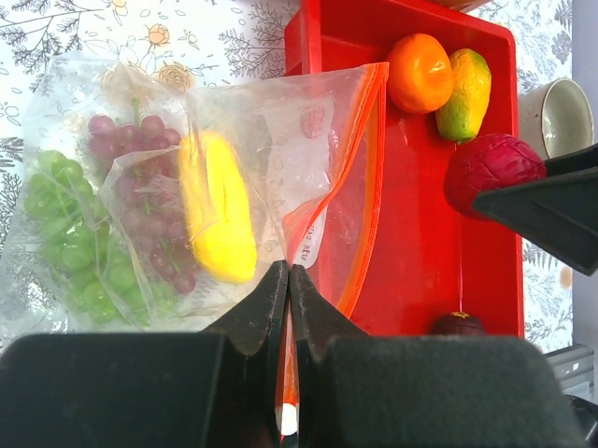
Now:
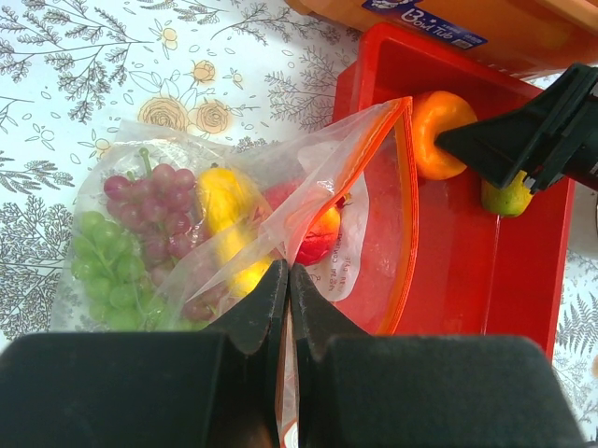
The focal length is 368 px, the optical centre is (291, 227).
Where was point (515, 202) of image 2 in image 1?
[470, 123]
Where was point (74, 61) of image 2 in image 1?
[26, 34]
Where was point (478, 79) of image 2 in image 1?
[419, 14]
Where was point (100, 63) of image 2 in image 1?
[53, 35]
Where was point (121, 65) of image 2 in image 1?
[75, 35]
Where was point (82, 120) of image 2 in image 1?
[45, 94]
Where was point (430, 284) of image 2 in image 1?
[405, 218]
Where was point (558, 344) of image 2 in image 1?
[528, 263]
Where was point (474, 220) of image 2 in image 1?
[435, 154]
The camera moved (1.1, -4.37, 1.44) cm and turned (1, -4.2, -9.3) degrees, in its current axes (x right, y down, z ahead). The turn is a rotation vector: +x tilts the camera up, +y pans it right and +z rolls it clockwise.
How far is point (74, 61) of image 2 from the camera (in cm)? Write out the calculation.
Same point in image 1: (26, 34)
Lens distortion: small
With the camera's turn undone = (26, 34) rotated by (-1, 4.2, 9.3) degrees = (99, 15)
Parallax in y = 15 - 61 = -46 px
Pixels from centre = 15 - 227 = -212 px
Depth = (focal length × move down - pixels from centre × move ahead) / parallax = (368 × (-4.37) - (-212) × 1.44) / (-46) = (-1608.16 - (-305.28)) / (-46) = -1302.88 / (-46) = 28.3 cm
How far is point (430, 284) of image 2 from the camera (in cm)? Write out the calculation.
Same point in image 1: (405, 218)
Lens distortion: small
With the camera's turn undone = (405, 218) rotated by (-1, 4.2, 9.3) degrees = (435, 245)
Parallax in y = 245 - 284 = -39 px
Pixels from centre = 245 - 227 = 18 px
Depth = (focal length × move down - pixels from centre × move ahead) / parallax = (368 × (-4.37) - 18 × 1.44) / (-39) = (-1608.16 - 25.92) / (-39) = -1634.08 / (-39) = 41.9 cm
